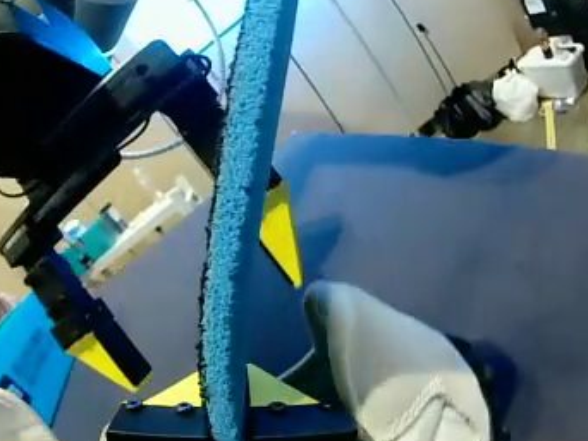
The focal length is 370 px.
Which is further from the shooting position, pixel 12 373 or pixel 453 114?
pixel 453 114

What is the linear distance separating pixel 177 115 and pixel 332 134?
59.7 centimetres

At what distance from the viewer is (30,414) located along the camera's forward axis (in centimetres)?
9.7

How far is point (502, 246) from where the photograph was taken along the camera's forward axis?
0.23 metres

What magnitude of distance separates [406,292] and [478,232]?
74 mm

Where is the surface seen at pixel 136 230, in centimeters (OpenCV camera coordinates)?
(-74.3, 4.8, 161.2)

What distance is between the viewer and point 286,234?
13.8cm

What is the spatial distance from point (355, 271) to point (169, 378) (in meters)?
0.21

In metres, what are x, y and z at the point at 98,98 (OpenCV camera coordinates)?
(-0.077, -0.051, 0.126)

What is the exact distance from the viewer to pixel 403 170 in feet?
1.34

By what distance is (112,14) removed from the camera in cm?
23.9

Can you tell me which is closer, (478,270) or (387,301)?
(478,270)

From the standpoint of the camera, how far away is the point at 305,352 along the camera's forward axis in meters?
0.26

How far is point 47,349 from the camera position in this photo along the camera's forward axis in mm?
475

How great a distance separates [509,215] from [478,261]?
0.166ft

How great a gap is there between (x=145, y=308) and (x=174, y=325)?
14.1cm

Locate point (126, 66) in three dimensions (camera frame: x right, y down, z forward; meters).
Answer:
(-0.065, -0.063, 0.126)

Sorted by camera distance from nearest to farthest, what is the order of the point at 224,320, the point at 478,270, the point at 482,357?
the point at 224,320
the point at 482,357
the point at 478,270

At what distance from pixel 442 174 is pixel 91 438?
46.9 cm

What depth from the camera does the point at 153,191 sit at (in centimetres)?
205.4

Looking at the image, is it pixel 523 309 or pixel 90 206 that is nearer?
pixel 523 309

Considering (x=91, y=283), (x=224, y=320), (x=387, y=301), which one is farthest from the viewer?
(x=91, y=283)

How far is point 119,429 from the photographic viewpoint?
2.50 inches
